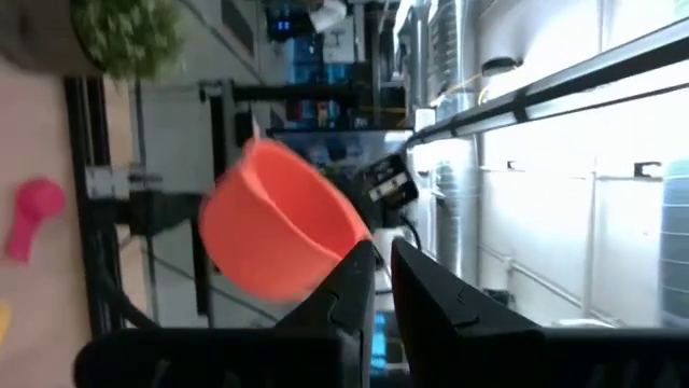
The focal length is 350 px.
Question for the scene: gripper goes 20 millimetres ahead in its facing direction — is the orange cup still beyond it? (Y/N)
=> Y
Hey, is the hand aimed at the orange cup to within about 32 millimetres? (Y/N)
=> N
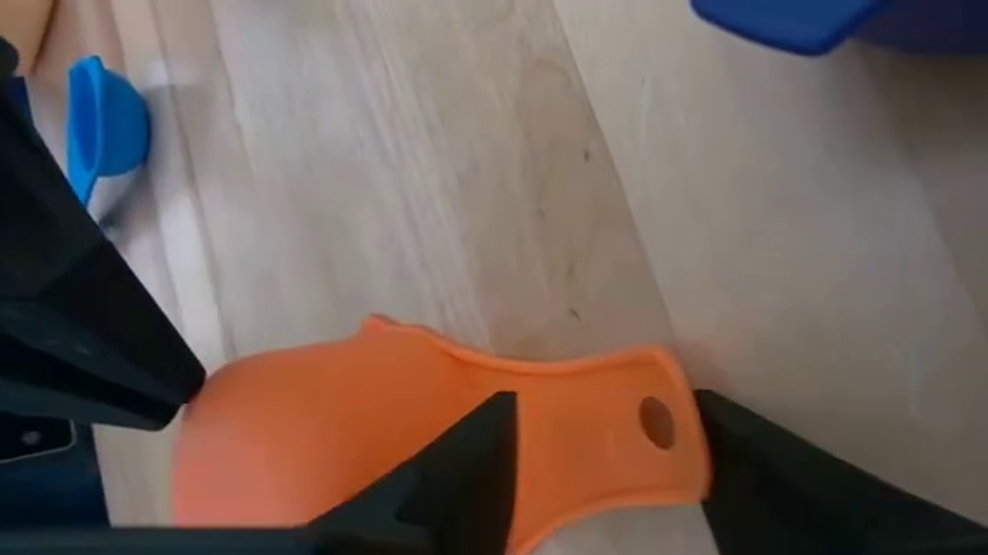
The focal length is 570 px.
Question for the scene: gripper goes 100 millimetres ahead in its facing direction — is the blue cup at (110, 119) still beyond it? (Y/N)
=> Y
